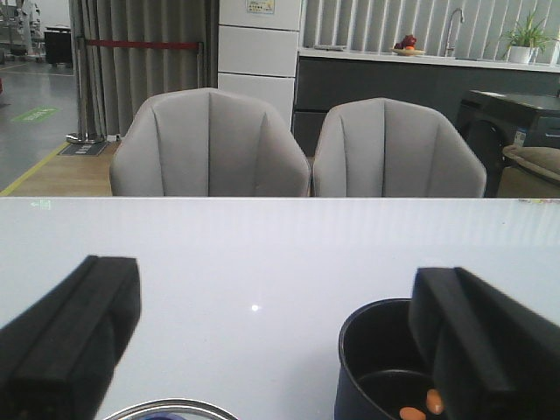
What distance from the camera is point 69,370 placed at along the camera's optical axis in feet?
0.238

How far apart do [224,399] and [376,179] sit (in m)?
0.924

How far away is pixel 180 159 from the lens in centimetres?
110.3

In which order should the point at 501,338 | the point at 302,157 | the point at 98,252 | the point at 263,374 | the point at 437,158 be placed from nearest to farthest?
1. the point at 501,338
2. the point at 263,374
3. the point at 98,252
4. the point at 302,157
5. the point at 437,158

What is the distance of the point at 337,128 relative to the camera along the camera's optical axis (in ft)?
3.865

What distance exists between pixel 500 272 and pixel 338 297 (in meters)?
0.287

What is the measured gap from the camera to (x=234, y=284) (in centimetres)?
59.4

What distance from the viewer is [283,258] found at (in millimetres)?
670

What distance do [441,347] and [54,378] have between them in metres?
0.073

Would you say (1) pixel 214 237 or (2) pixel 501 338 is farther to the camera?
(1) pixel 214 237

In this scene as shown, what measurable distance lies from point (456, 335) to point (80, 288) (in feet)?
0.258

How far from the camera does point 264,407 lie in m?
0.405

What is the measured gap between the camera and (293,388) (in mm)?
427

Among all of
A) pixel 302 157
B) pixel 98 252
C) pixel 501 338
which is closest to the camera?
pixel 501 338

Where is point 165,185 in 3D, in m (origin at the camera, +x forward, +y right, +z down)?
(1.091, -0.292, -0.012)

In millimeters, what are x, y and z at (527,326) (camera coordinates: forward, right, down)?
(79, 45, 25)

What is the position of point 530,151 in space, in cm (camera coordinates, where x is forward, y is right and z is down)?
(183.1, 105.8, -16.4)

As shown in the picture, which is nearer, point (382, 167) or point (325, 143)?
point (325, 143)

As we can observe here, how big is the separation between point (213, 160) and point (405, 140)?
548mm

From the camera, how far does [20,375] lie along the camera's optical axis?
0.070 metres

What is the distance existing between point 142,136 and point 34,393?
1017 mm

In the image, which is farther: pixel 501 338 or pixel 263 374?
pixel 263 374

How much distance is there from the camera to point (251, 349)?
0.476 meters
